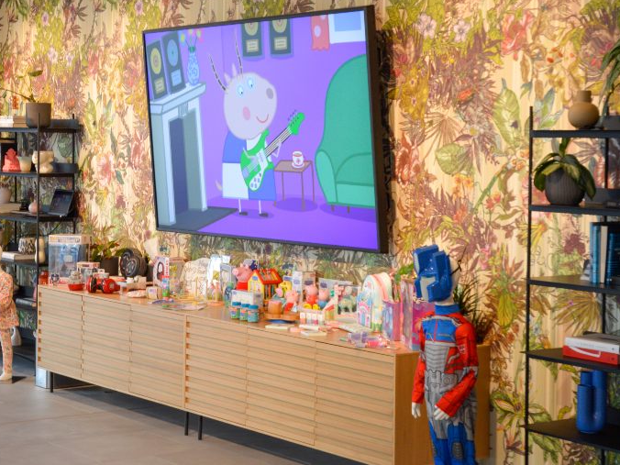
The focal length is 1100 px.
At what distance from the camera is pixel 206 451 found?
18.7ft

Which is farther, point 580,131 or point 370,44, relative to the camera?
point 370,44

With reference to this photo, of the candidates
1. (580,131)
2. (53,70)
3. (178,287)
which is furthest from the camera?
(53,70)

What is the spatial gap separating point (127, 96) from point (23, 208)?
5.08ft

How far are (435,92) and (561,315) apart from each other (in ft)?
4.08

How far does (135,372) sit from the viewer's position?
635 centimetres

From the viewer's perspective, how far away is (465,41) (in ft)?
16.4

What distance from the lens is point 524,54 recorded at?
4.75 metres

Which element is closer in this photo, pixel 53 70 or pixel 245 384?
pixel 245 384

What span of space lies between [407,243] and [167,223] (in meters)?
1.97

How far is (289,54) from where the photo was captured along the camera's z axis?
18.7ft

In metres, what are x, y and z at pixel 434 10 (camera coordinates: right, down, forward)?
(0.58, -1.04, 5.13)

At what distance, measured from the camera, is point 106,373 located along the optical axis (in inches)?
259

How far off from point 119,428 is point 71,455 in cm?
61

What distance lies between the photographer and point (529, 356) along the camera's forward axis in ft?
14.3

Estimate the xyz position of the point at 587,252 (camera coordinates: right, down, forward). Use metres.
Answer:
(1.14, 0.08, 4.50)

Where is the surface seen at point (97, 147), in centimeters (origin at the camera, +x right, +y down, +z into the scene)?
(-146, -59, 754)

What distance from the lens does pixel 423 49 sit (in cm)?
521

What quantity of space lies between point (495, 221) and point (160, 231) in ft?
8.94

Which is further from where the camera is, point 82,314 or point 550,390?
point 82,314

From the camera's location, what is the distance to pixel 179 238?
22.5 feet

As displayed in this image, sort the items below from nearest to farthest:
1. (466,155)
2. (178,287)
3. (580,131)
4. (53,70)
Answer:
(580,131) < (466,155) < (178,287) < (53,70)

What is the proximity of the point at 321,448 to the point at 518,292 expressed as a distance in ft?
3.90
